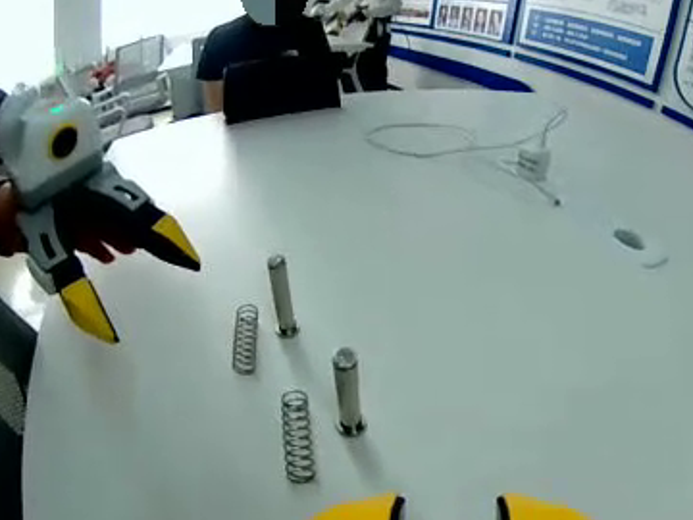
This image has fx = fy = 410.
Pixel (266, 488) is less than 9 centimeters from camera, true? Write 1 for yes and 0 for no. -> 0
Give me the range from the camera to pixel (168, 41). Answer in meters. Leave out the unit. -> 3.646
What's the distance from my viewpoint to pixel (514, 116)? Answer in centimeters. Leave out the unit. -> 77.7
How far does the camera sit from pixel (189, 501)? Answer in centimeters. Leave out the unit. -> 17.4
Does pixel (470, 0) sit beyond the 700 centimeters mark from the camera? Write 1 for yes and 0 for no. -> 0
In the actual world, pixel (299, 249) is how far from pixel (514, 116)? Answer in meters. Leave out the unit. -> 0.647
